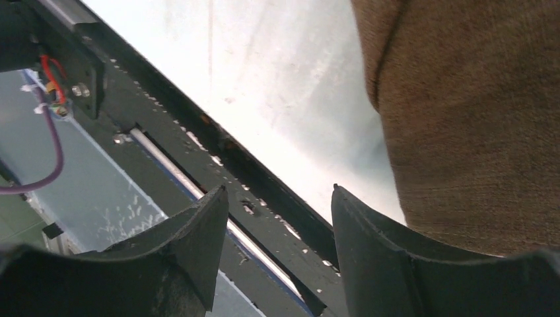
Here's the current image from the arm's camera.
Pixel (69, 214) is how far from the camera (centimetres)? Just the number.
50.1
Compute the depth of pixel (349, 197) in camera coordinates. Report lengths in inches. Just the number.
5.0
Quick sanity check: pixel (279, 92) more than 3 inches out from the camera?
yep
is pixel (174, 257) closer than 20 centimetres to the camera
yep
